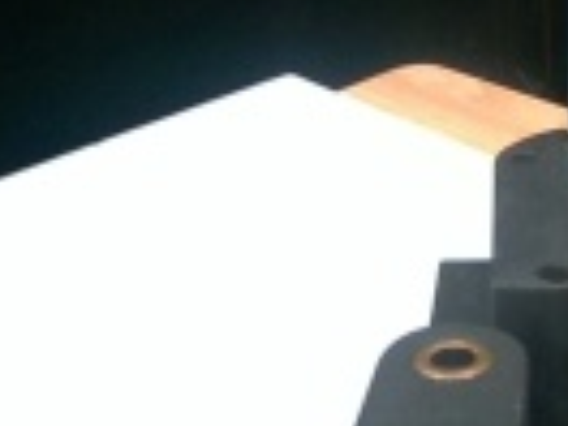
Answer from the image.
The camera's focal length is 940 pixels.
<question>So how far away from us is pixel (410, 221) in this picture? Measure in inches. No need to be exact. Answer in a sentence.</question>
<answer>The camera sees pixel (410, 221) at a depth of 17 inches.</answer>
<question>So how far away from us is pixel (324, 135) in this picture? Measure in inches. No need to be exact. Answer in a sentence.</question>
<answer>The camera sees pixel (324, 135) at a depth of 20 inches.</answer>
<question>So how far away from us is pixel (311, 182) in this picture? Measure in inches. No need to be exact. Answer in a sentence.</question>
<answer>The camera sees pixel (311, 182) at a depth of 18 inches.</answer>
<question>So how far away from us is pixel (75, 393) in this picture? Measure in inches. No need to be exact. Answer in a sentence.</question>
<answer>The camera sees pixel (75, 393) at a depth of 14 inches.</answer>
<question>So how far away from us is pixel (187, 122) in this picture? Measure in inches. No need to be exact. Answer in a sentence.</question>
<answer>The camera sees pixel (187, 122) at a depth of 22 inches.</answer>
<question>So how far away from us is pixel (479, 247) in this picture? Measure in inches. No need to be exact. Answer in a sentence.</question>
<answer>The camera sees pixel (479, 247) at a depth of 15 inches.</answer>
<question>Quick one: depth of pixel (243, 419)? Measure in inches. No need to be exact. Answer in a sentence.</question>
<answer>The camera sees pixel (243, 419) at a depth of 13 inches.</answer>
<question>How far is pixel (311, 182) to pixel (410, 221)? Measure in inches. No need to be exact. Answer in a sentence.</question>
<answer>A straight line from pixel (311, 182) to pixel (410, 221) would be 3 inches long.</answer>
